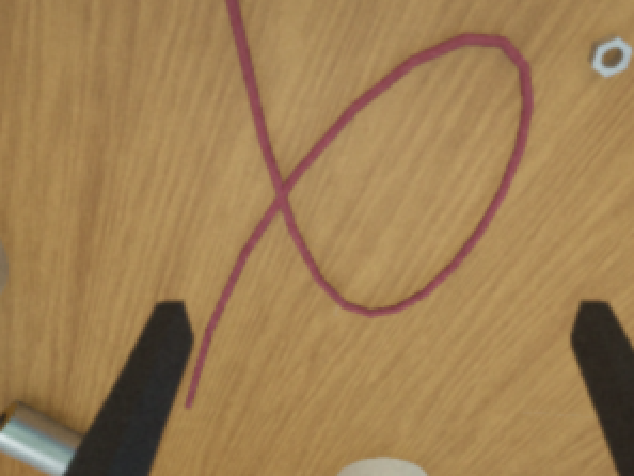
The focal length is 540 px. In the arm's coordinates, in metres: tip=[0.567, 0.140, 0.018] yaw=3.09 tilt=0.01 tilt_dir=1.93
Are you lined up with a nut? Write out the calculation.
Nut: at (615, 60)
Where the gripper would land: (377, 107)
Offset right in the picture ~ 0.068 m
Offset up in the picture ~ 0.016 m
Picture right, in the arm's axes = (cos(yaw), sin(yaw)) = (cos(3.09), sin(3.09)) = (-0.999, 0.052)
Picture up, in the arm's axes = (-sin(yaw), cos(yaw)) = (-0.052, -0.999)
Move = offset right * picture right + offset up * picture up = 0.068 * (-0.999, 0.052) + 0.016 * (-0.052, -0.999) = (-0.069, -0.012) m
New position = tip + move = (0.567, 0.140) + (-0.069, -0.012) = (0.498, 0.128) m
Distance to move = sqrt((-0.069)**2 + (-0.012)**2) = 0.070 m
Lined up (within 0.02 m)? 0.070 >= 0.02, so no
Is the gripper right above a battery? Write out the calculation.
Battery: at (33, 438)
Where the gripper would land: (377, 107)
Offset right in the picture ~ -0.158 m
Offset up in the picture ~ -0.155 m
Picture right, in the arm's axes = (cos(yaw), sin(yaw)) = (cos(3.09), sin(3.09)) = (-0.999, 0.052)
Picture up, in the arm's axes = (-sin(yaw), cos(yaw)) = (-0.052, -0.999)
Move = offset right * picture right + offset up * picture up = -0.158 * (-0.999, 0.052) + (-0.155) * (-0.052, -0.999) = (0.166, 0.147) m
New position = tip + move = (0.567, 0.140) + (0.166, 0.147) = (0.733, 0.287) m
Distance to move = sqrt(0.166**2 + 0.147**2) = 0.222 m
Lined up (within 0.02 m)? 0.222 >= 0.02, so no
